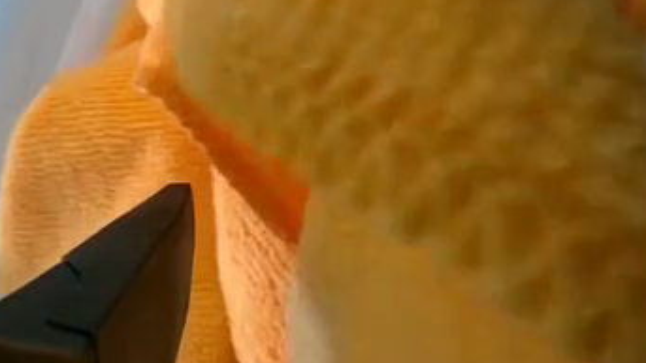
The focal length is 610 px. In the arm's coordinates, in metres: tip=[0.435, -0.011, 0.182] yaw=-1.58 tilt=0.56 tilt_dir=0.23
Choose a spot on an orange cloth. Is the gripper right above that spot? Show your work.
Orange cloth: pixel (119, 136)
Spot straight below the gripper: (335, 224)
Offset right in the picture ~ -0.051 m
Offset up in the picture ~ 0.022 m
Picture right, in the arm's axes = (cos(yaw), sin(yaw)) = (cos(-1.58), sin(-1.58)) = (-0.009, -1.000)
Picture up, in the arm's axes = (-sin(yaw), cos(yaw)) = (1.000, -0.009)
Move = offset right * picture right + offset up * picture up = -0.051 * (-0.009, -1.000) + 0.022 * (1.000, -0.009) = (0.022, 0.051) m
Goal = tip + move = (0.435, -0.011) + (0.022, 0.051) = (0.457, 0.040) m
Length of the move = sqrt(0.022**2 + 0.051**2) = 0.056 m
Lined up (within 0.02 m)? 0.056 >= 0.02, so no
